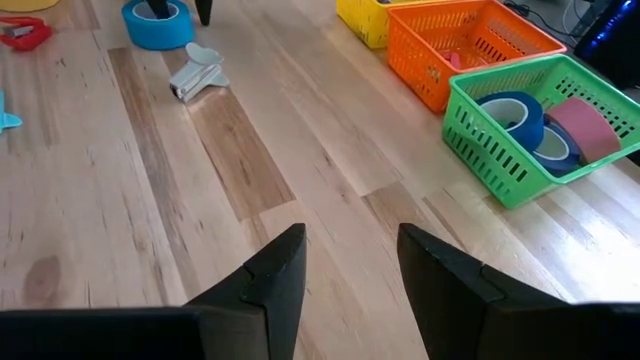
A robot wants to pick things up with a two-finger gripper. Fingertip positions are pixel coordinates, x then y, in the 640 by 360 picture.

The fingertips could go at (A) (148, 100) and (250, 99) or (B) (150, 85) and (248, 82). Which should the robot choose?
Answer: B

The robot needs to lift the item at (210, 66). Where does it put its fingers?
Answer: [[163, 75], [248, 84]]

